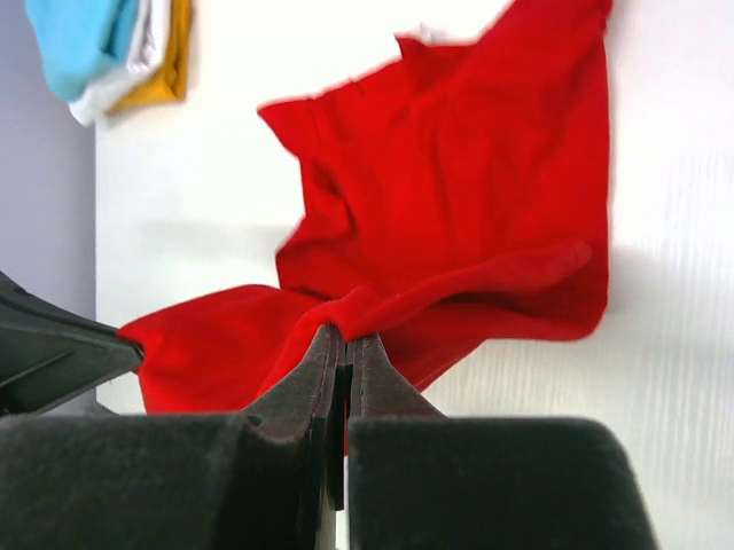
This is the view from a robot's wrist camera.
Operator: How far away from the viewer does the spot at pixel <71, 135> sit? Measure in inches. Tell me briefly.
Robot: Close to 26.1 inches.
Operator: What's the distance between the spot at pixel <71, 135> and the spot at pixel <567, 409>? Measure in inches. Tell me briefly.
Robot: roughly 29.3 inches
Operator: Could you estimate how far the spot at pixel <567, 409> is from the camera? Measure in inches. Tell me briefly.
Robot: About 10.8 inches from the camera.
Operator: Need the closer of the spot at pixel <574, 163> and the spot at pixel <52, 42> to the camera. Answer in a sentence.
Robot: It's the spot at pixel <574, 163>.
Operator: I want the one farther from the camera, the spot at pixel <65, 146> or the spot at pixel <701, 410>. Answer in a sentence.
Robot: The spot at pixel <65, 146> is further.
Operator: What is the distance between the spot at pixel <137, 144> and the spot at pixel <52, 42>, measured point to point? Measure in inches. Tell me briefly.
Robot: Roughly 5.2 inches.
